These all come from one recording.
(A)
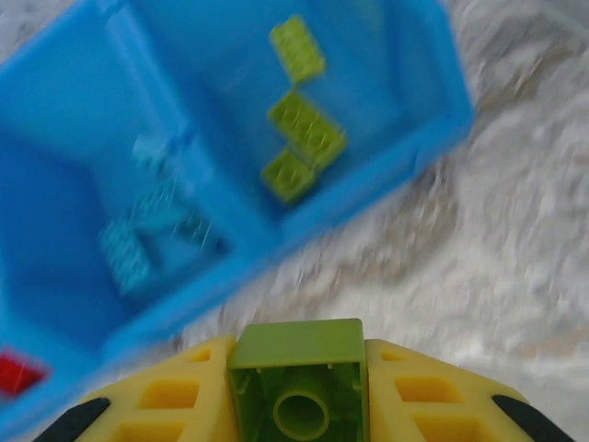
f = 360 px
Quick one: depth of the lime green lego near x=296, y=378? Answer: about 0.078m
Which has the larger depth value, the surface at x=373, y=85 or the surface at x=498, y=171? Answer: the surface at x=373, y=85
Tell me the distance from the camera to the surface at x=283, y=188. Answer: about 0.273m
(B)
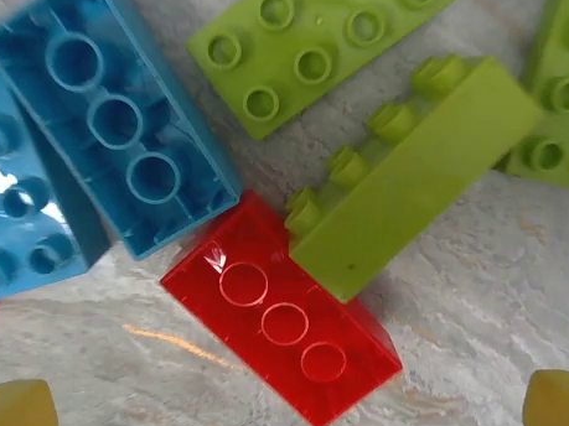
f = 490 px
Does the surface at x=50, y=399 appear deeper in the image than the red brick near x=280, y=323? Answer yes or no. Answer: no
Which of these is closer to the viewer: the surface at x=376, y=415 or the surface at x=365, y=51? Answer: the surface at x=365, y=51
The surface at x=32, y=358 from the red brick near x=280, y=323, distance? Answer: about 0.088m
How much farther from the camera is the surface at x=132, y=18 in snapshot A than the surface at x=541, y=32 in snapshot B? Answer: 0.110m
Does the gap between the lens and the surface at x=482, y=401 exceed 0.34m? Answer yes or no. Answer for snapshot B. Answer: no
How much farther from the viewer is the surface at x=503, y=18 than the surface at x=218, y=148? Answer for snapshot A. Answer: about 0.055m
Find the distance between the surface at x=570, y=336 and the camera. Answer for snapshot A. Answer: about 0.217m
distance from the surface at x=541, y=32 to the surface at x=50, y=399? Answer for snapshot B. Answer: about 0.146m
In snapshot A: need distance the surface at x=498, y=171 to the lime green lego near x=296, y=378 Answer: about 0.236m
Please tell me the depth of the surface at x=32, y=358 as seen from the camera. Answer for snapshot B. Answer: about 0.158m
